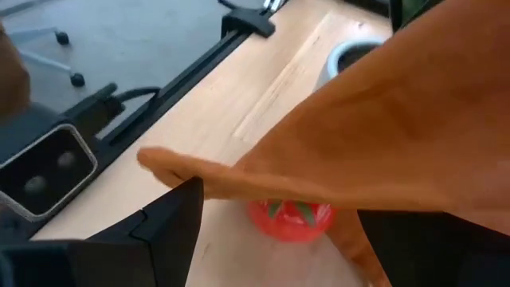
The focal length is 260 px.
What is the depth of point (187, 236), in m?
0.08
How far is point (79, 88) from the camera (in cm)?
128.8
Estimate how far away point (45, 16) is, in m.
1.61
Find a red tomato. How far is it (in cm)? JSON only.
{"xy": [288, 227], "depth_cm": 13.9}
